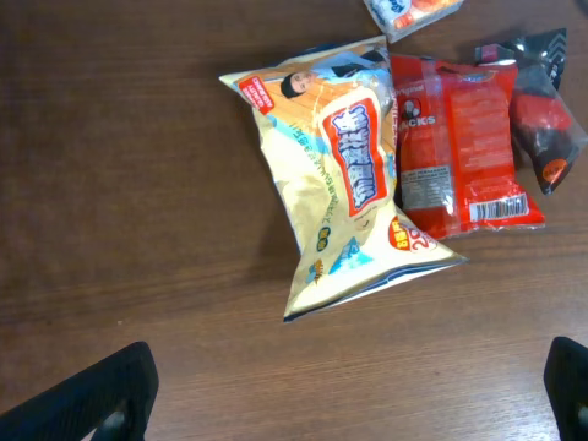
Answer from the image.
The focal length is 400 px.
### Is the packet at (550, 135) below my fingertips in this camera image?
No.

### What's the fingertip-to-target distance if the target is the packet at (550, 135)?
The packet at (550, 135) is 304 mm away.

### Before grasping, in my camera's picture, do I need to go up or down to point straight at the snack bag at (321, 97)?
In the picture, up.

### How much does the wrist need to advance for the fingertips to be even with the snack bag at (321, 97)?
I'd say 224 mm.

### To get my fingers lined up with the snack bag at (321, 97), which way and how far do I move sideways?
Looks like 23 mm to the left.

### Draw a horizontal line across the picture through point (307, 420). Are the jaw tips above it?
Yes.

